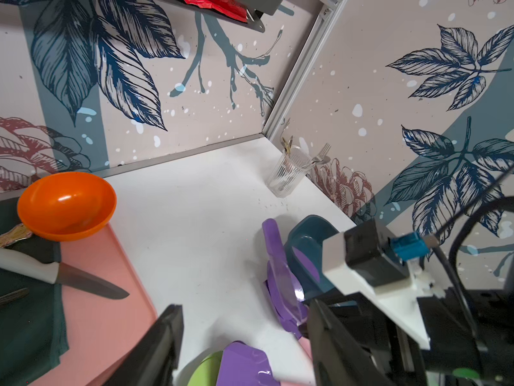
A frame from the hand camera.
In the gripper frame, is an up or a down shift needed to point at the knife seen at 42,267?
down
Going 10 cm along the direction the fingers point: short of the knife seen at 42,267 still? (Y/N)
Y
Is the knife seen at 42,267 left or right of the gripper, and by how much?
left: 27.0 cm
